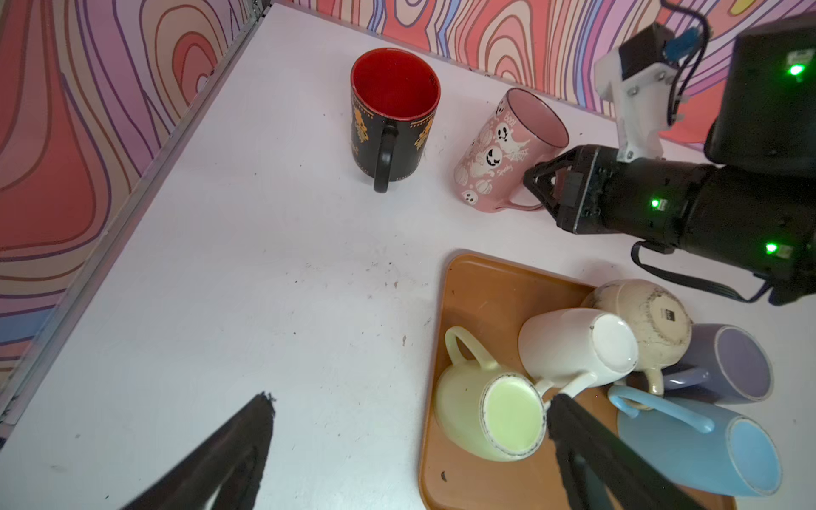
To be in line with the white mug at (576, 344), the fingertips should slide 0.164 m to the right.
In gripper coordinates, the offset from the fingertips to the pink mug at (522, 137) is 0.118 m to the right, 0.053 m up and 0.252 m forward.
Along the gripper's pointing direction, the white mug at (576, 344) lies ahead of the fingertips by 0.149 m.
The speckled cream mug at (650, 309) is located 0.339 m from the end effector's fingertips.
The separation between the fingertips and the blue mug at (709, 449) measures 0.348 m.
